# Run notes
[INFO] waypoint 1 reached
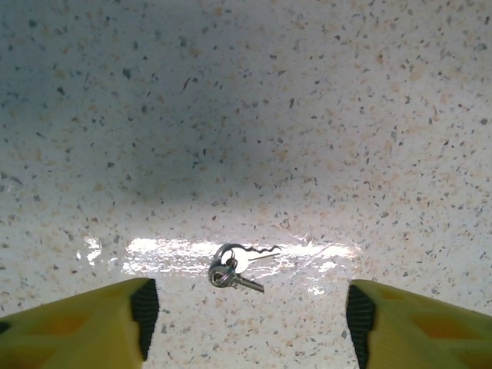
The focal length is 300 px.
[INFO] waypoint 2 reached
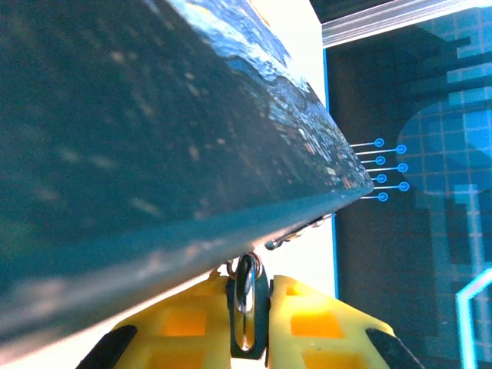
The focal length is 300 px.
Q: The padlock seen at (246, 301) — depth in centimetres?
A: Around 7.5 cm
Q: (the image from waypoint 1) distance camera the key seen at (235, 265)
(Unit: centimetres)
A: Around 15.0 cm
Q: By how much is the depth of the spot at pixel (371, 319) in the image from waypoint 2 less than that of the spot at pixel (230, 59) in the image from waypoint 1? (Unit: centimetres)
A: 6.5 cm
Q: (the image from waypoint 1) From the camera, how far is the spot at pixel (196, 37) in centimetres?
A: Around 12.6 cm
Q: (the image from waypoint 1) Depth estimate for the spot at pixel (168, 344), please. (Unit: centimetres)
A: Around 15.4 cm
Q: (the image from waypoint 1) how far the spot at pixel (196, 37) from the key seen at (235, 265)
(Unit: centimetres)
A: Around 10.7 cm
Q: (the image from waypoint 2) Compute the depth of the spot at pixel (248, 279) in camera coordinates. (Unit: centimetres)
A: Around 7.6 cm
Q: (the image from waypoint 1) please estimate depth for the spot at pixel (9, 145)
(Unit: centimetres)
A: Around 12.5 cm
